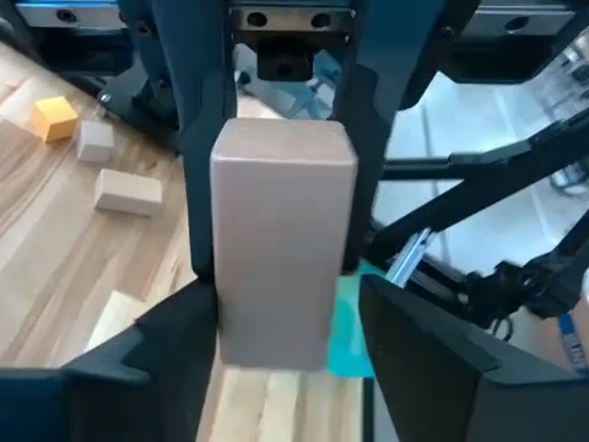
**Which direction must the orange block at (54, 116) be moved, horizontally, to be centred in the photograph?
a) right
b) left**
a

**Camera-relative depth: does the plain tan block at (284, 160) move closer or farther to get to the orange block at (54, 116)?
a) closer
b) farther**
b

**Moving the orange block at (54, 116) toward the plain tan block at (284, 160): is that a move to the left or to the right in this view?
a) left
b) right**
b

**Considering the gripper fingers open to 5 centimeters, is the plain tan block at (284, 160) too wide to fit between them?
a) No
b) Yes**
a

